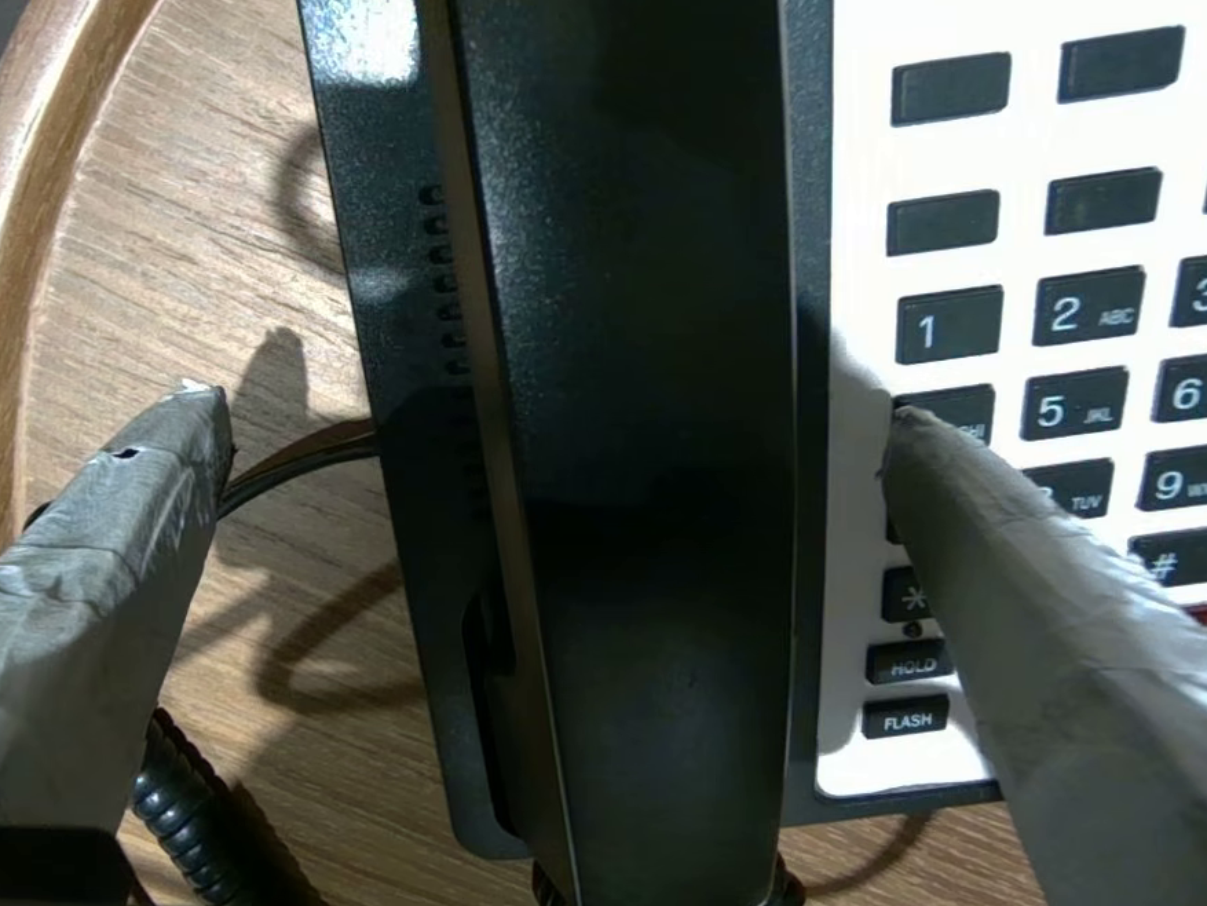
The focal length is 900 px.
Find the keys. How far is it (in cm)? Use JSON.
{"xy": [1092, 307], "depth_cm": 13.1}
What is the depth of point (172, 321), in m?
0.186
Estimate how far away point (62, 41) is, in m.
0.167
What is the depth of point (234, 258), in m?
0.181
